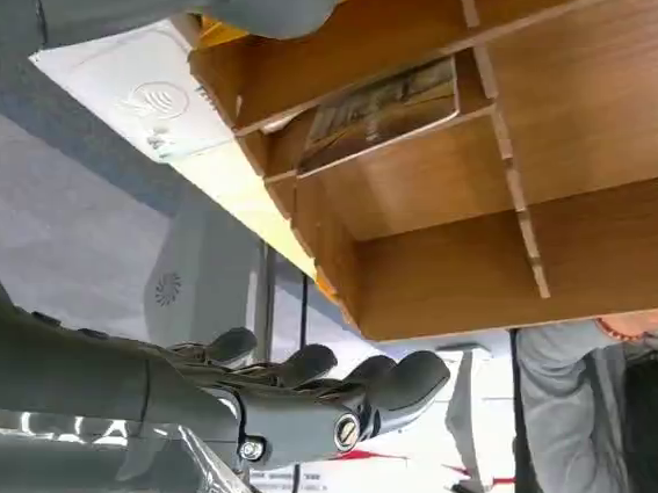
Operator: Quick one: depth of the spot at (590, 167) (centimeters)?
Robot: 24.7 centimeters
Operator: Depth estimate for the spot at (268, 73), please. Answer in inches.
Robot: 8.2 inches
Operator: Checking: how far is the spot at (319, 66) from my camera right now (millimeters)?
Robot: 194 millimeters
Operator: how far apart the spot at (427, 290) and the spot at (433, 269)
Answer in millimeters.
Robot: 12 millimeters
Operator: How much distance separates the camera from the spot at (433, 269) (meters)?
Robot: 0.279 meters
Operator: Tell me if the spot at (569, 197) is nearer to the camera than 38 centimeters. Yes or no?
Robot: yes
